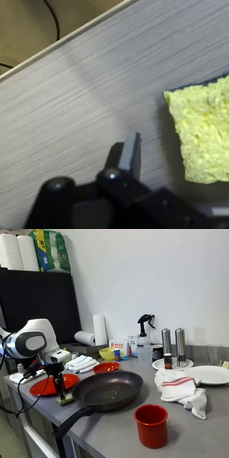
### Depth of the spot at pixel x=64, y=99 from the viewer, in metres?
0.190

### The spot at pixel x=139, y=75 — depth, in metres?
0.175

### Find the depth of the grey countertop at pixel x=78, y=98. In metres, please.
0.188

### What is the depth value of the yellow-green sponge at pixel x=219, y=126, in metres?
0.166

